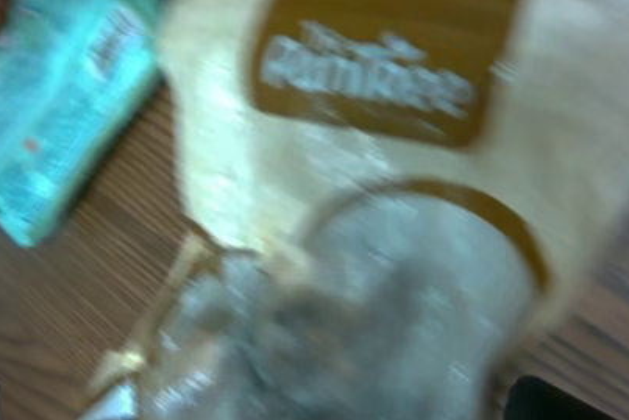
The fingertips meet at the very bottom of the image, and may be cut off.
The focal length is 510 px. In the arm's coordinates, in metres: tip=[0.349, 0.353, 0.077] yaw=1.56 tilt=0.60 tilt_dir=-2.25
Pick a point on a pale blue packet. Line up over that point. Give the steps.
Pale blue packet: pixel (55, 86)
Where the gripper would land: (352, 330)
Gap right in the picture ≈ -0.130 m
Gap up in the picture ≈ 0.078 m
Picture right, in the arm's axes = (cos(yaw), sin(yaw)) = (cos(1.56), sin(1.56)) = (0.011, 1.000)
Picture up, in the arm's axes = (-sin(yaw), cos(yaw)) = (-1.000, 0.011)
Move = gap right * picture right + gap up * picture up = -0.130 * (0.011, 1.000) + 0.078 * (-1.000, 0.011) = (-0.079, -0.129) m
Goal = tip + move = (0.349, 0.353) + (-0.079, -0.129) = (0.270, 0.224) m
Distance to move = sqrt((-0.079)^2 + (-0.129)^2) = 0.151 m
Lined up to begin with (within 0.02 m)? 0.151 >= 0.02, so no
